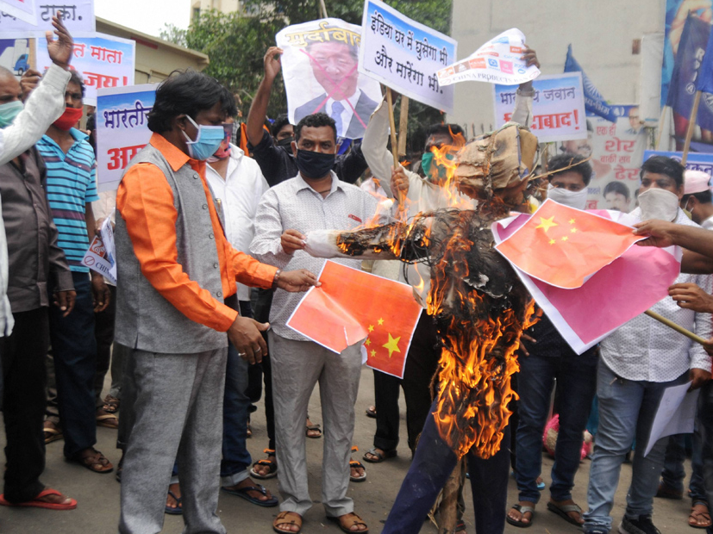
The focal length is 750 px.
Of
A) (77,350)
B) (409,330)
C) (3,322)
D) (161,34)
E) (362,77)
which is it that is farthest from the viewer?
(161,34)

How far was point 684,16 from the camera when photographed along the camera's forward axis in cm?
1173

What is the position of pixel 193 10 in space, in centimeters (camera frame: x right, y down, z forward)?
(-1538, -2422, 7012)

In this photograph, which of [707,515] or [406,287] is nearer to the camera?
[406,287]

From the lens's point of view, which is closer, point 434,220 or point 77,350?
point 434,220

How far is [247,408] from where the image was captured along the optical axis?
17.4ft

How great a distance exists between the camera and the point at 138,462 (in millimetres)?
3554

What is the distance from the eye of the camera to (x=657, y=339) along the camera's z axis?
4.72 meters

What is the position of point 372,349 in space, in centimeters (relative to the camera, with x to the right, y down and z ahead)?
(9, 45, 417)

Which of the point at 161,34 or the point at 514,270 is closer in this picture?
the point at 514,270

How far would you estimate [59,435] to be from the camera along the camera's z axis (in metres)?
5.79

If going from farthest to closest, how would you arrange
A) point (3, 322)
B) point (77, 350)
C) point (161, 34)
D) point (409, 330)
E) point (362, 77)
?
1. point (161, 34)
2. point (362, 77)
3. point (77, 350)
4. point (409, 330)
5. point (3, 322)

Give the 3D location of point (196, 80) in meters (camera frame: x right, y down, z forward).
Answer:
(-0.79, -0.92, 3.69)

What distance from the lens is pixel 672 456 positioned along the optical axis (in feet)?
19.6

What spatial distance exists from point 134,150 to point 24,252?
1.26 m

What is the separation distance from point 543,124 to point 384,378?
3.01 m

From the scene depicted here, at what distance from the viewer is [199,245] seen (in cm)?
365

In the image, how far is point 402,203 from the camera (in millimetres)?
4126

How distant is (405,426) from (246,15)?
17845 mm

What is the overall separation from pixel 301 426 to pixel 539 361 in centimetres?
175

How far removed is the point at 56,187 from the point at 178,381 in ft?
7.10

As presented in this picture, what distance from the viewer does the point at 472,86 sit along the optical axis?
47.9 ft

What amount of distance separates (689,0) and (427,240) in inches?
406
